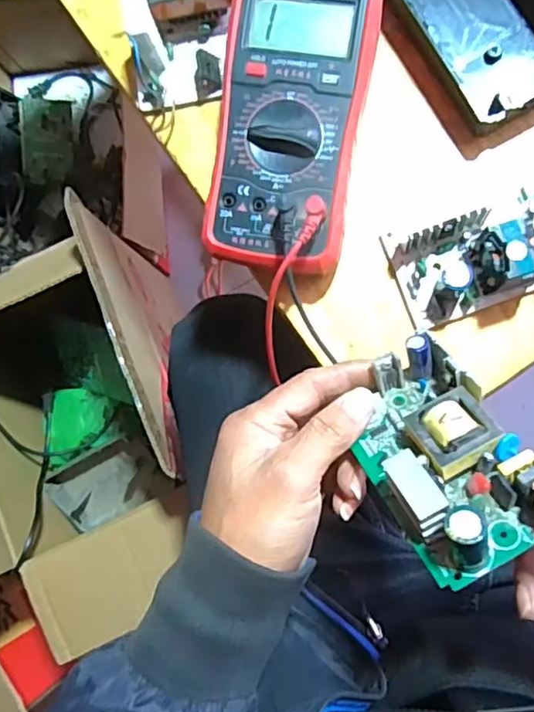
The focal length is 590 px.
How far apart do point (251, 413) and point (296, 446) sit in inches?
1.45

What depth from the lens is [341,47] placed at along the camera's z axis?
355mm

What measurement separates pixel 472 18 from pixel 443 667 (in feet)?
1.41

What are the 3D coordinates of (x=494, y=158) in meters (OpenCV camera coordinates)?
(0.151, -0.131, 0.381)

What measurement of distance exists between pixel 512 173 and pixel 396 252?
0.09 metres

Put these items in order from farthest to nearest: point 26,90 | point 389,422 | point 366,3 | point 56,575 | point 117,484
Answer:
point 26,90
point 117,484
point 56,575
point 366,3
point 389,422

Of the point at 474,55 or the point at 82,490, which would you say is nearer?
the point at 474,55

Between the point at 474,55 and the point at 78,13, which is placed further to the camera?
the point at 78,13

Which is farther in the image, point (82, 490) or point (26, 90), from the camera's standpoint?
point (26, 90)

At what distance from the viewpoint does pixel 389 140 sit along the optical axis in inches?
15.52

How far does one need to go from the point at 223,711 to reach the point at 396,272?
266 mm

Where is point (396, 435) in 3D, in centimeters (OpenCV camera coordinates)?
(6.9, 4.3, 31.1)

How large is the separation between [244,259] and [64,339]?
1.721 ft

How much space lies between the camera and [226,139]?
0.37m

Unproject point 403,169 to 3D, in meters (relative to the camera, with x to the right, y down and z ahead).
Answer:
(0.092, -0.125, 0.391)

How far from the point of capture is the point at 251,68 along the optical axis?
0.36m

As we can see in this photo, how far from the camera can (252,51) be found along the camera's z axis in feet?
1.19

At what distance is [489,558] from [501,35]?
338 millimetres

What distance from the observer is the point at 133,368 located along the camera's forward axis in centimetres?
59.6

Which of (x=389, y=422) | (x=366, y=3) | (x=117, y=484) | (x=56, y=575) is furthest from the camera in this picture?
(x=117, y=484)

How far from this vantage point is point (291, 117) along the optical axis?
362mm

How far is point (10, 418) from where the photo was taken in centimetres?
79.5

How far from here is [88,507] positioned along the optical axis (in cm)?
82.9
